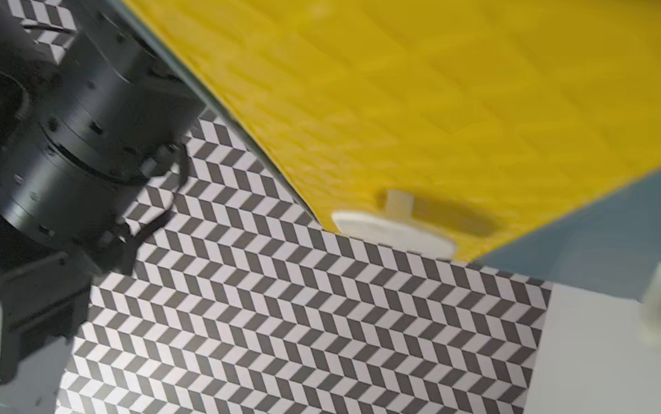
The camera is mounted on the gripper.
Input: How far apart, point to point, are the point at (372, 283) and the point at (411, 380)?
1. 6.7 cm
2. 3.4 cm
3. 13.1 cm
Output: 3
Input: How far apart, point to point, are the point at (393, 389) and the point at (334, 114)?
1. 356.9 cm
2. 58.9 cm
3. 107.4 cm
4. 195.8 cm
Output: 2
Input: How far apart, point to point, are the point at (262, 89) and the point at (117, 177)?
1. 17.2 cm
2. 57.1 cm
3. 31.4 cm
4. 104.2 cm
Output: 1
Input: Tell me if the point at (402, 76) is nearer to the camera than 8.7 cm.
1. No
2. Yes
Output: 2
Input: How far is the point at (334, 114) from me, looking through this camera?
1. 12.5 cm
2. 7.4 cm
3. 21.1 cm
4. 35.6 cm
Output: 2
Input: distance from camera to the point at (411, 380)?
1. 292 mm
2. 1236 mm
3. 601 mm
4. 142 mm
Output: 3
